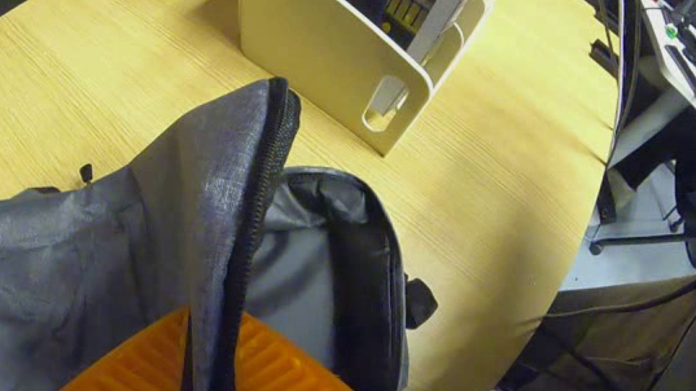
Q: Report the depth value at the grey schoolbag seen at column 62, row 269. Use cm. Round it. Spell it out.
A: twenty-six centimetres
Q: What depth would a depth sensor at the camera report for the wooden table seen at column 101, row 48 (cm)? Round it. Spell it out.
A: thirty-nine centimetres
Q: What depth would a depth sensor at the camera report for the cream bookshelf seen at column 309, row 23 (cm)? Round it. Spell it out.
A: thirty-four centimetres
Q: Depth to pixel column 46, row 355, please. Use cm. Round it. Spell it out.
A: twenty-three centimetres
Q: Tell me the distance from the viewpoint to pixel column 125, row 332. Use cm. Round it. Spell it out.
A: twenty-six centimetres
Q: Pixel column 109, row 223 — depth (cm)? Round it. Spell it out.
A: twenty-nine centimetres
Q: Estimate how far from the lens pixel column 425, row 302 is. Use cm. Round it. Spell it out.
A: thirty-six centimetres
